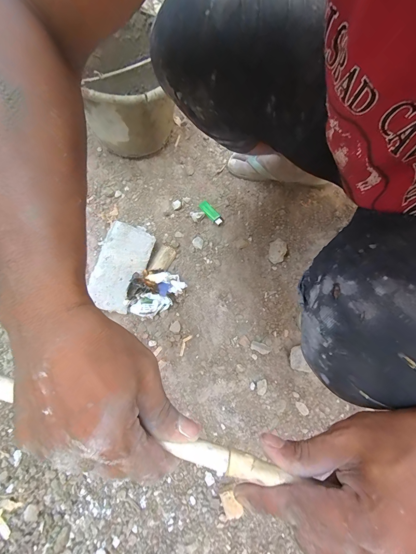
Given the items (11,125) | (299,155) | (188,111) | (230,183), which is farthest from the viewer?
(230,183)

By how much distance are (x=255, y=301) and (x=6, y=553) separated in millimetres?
692

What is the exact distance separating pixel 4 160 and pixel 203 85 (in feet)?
0.85

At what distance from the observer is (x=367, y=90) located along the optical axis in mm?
214

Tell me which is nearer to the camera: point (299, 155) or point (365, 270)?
point (365, 270)

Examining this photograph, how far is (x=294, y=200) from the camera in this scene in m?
0.69

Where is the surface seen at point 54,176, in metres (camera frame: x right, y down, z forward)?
(-0.107, -0.070, 0.184)

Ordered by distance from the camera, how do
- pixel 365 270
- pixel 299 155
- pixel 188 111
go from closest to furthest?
1. pixel 365 270
2. pixel 188 111
3. pixel 299 155

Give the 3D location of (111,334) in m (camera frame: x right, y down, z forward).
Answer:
(-0.064, 0.038, 0.176)

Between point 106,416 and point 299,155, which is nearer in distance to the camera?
point 106,416

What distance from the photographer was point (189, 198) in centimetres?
70.4

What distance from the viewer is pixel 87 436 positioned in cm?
14.6

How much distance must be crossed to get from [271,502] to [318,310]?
0.14 m

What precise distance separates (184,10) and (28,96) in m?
0.23

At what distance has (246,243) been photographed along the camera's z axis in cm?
65.5

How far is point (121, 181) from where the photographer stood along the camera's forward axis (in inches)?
28.73

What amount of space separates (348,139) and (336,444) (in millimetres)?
288

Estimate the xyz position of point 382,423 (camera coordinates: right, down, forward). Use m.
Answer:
(0.119, 0.100, 0.180)

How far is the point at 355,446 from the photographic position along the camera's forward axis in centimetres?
17.1

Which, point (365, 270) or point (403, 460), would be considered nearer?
point (403, 460)

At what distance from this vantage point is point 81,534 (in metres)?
0.51

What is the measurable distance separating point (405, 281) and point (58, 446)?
0.25 metres

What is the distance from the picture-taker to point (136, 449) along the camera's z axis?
6.28 inches
